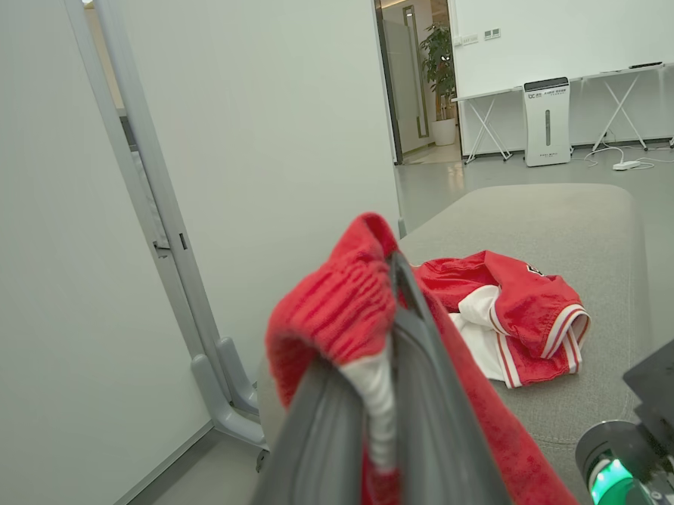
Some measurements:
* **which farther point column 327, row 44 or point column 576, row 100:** Point column 576, row 100.
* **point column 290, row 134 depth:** 102 centimeters.
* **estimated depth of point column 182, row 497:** 75 centimeters.
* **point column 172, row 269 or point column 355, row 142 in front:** Point column 172, row 269.
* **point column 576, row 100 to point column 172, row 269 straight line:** 367 centimeters.
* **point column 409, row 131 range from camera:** 453 centimeters.
